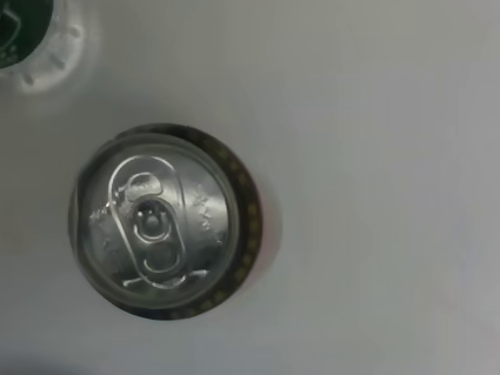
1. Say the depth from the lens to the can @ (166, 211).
Its depth is about 22 centimeters.
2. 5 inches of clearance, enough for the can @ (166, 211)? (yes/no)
Yes.
